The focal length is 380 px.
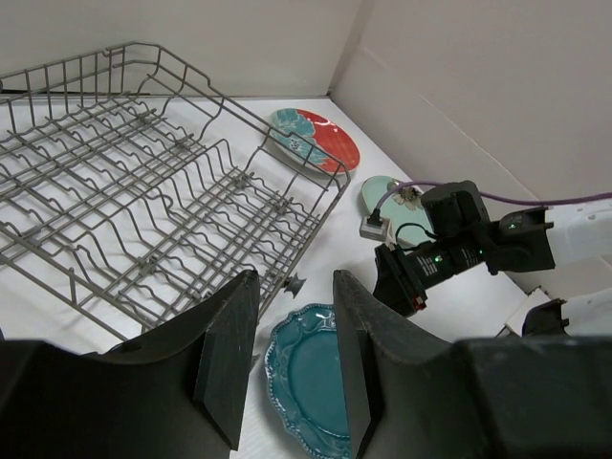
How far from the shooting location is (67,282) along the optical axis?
0.420 metres

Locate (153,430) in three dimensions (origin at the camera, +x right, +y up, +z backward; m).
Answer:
(-0.024, -0.031, -0.058)

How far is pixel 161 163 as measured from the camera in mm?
594

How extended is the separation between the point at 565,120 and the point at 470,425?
2.797 ft

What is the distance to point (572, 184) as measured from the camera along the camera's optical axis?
723 millimetres

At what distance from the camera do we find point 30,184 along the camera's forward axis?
47.8 centimetres

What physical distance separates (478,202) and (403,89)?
21.38 inches

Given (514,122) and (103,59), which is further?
(514,122)

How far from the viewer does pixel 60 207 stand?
47.1cm

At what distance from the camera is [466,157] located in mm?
855

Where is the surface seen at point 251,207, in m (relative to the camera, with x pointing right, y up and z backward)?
(-0.094, 0.044, -0.618)

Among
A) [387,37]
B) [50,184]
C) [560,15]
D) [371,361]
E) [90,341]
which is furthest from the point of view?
[387,37]

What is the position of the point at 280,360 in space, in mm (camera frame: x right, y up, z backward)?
(-34, -151, -452)

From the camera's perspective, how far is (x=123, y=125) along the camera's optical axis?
0.617 m

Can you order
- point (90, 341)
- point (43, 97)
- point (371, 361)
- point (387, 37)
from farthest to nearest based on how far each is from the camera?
point (387, 37), point (43, 97), point (90, 341), point (371, 361)

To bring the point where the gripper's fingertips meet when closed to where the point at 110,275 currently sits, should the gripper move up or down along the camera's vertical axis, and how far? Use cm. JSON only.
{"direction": "down", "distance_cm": 3.3}

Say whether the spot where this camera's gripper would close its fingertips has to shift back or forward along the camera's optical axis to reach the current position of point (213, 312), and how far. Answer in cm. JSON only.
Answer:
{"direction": "back", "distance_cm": 5.2}

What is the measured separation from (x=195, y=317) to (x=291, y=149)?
25.31 inches

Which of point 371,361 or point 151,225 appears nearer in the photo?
point 371,361

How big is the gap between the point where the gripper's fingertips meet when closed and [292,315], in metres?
0.358

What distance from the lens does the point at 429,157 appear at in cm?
91.6

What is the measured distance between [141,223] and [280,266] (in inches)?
8.05

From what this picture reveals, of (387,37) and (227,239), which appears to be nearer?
(227,239)

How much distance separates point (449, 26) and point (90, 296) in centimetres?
85.1

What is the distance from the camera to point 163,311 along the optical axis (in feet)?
1.454

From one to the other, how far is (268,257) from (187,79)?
1.412 ft

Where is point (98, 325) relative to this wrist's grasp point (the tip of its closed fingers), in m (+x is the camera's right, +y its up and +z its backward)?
(-0.223, -0.083, -0.255)
